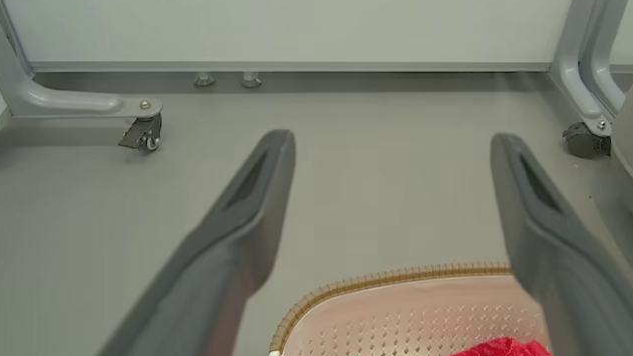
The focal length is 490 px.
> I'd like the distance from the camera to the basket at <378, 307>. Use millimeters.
478 mm
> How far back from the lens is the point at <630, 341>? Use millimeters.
61 mm
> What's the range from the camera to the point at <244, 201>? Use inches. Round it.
4 in
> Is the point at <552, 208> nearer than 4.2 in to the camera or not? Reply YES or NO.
YES
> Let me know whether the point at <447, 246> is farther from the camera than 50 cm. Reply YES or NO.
YES
